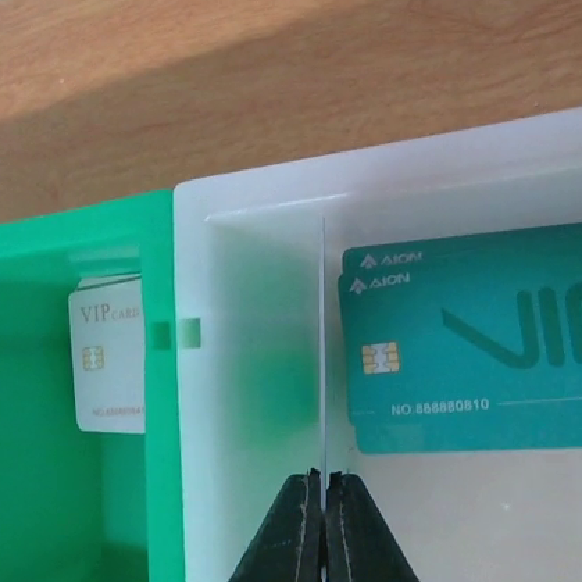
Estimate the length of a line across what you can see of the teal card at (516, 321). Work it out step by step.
Real span ≈ 5.5 cm
Edge pixels: (509, 232), (526, 448)
Span in the image = √((526 - 509)² + (448 - 232)²) = 217 px
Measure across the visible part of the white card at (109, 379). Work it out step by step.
Real span ≈ 5.6 cm
Edge pixels: (104, 285), (113, 431)
Span in the image = √((113 - 104)² + (431 - 285)²) = 146 px
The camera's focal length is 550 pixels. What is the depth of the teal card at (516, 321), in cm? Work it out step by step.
Distance from the camera = focal length × real span / span in the image = 550 × 5.5 / 217 = 13.9 cm
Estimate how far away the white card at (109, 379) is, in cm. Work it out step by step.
Distance from the camera = focal length × real span / span in the image = 550 × 5.6 / 146 = 21.1 cm
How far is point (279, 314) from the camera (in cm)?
14.3
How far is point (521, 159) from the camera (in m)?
0.094
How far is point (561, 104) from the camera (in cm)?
16.2
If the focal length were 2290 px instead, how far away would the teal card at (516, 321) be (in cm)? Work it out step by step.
Distance from the camera = focal length × real span / span in the image = 2290 × 5.5 / 217 = 58.0 cm
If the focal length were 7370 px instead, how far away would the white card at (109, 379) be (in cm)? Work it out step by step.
Distance from the camera = focal length × real span / span in the image = 7370 × 5.6 / 146 = 282.7 cm
